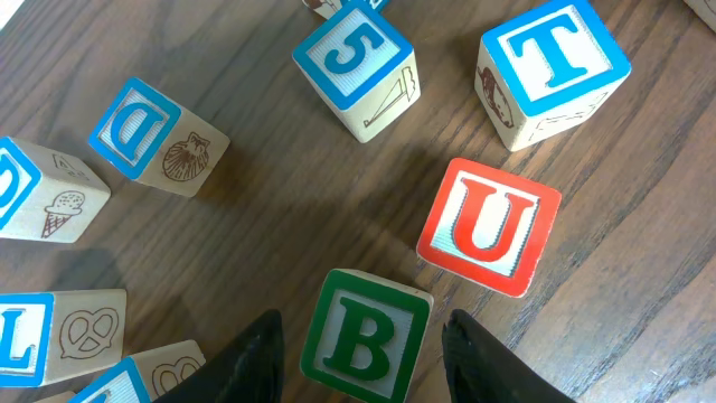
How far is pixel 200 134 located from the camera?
5.39 inches

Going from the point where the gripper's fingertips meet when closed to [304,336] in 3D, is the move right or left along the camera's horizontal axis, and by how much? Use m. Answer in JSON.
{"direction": "left", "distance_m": 0.019}

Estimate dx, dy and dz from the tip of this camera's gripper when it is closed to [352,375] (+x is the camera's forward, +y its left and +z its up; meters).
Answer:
(0.000, 0.001, -0.012)

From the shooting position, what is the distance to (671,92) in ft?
0.40

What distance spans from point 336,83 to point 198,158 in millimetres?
66

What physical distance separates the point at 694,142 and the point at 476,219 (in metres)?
0.08

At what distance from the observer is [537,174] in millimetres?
125

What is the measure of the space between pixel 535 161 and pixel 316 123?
0.273 ft

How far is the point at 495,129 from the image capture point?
13.1 centimetres

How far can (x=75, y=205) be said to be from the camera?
0.15 m

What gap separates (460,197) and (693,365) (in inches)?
3.34

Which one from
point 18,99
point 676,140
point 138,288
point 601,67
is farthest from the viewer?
point 18,99

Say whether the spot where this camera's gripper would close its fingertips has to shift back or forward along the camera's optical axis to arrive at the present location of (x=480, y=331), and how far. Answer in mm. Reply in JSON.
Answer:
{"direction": "back", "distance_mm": 17}

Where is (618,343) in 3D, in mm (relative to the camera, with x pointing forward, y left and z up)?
(110, -79, -43)

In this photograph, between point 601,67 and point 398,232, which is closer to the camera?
point 601,67

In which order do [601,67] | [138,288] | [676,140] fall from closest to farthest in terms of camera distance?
[601,67]
[676,140]
[138,288]

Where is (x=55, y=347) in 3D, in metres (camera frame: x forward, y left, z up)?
(0.121, 0.103, -0.049)

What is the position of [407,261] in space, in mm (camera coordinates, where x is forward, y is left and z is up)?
(128, -17, -21)

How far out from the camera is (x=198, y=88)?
164mm

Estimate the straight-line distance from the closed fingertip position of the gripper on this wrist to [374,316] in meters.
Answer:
0.006

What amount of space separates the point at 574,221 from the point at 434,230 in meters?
0.06

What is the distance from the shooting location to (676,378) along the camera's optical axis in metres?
0.10

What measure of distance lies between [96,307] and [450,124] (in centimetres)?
15.1

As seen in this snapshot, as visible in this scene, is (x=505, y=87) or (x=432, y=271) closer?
(x=505, y=87)

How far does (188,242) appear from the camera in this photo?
0.489ft

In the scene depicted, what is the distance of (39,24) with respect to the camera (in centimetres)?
19.7

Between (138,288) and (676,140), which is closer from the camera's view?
(676,140)
